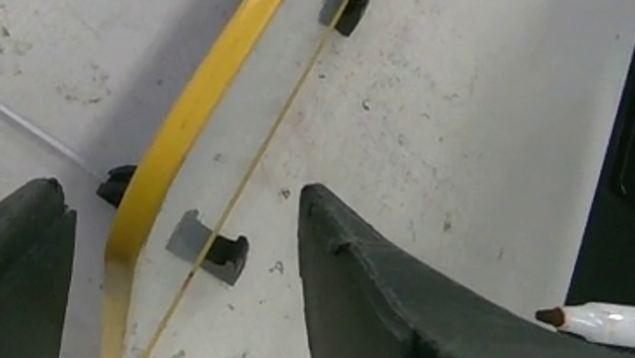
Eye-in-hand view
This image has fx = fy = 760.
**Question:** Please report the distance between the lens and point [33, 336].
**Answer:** About 0.115 m.

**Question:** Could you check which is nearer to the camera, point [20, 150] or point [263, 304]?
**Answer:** Point [20, 150] is closer.

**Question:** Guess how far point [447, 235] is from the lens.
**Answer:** Looks like 0.438 m.

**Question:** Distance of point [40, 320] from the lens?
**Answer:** I'd estimate 0.118 m.

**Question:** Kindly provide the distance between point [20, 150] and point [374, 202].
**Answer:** ~0.190 m

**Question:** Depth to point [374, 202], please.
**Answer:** The camera is 0.411 m from point [374, 202].

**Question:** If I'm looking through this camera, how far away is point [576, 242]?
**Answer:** Roughly 0.503 m.

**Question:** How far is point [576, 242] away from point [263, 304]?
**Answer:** It comes to 0.236 m.

